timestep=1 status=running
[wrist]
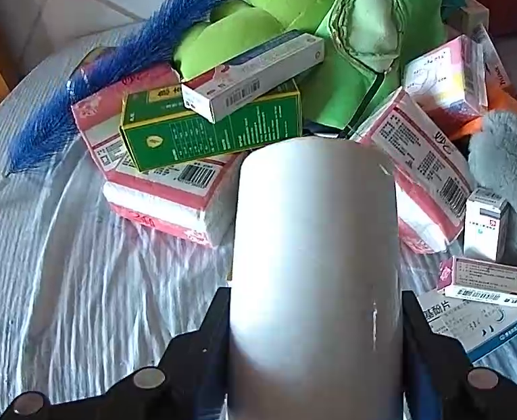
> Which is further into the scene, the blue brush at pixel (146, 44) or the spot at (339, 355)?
the blue brush at pixel (146, 44)
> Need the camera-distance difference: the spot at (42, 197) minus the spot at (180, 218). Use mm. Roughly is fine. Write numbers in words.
ninety millimetres
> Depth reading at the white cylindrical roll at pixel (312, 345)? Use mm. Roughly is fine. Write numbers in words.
eighty-three millimetres
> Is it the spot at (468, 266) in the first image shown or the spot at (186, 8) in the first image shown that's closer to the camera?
the spot at (468, 266) in the first image shown
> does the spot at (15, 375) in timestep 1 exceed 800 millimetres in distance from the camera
no
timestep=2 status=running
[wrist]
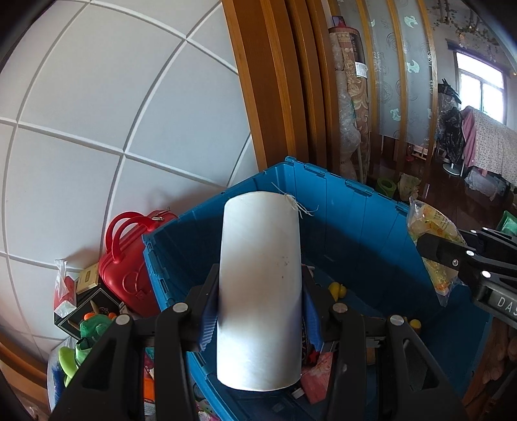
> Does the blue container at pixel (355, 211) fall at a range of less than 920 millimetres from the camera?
yes
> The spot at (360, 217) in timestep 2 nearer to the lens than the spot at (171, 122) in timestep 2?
yes
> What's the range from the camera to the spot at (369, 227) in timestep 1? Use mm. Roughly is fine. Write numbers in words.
ninety-five millimetres
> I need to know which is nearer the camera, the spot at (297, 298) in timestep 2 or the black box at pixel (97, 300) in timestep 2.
the spot at (297, 298) in timestep 2
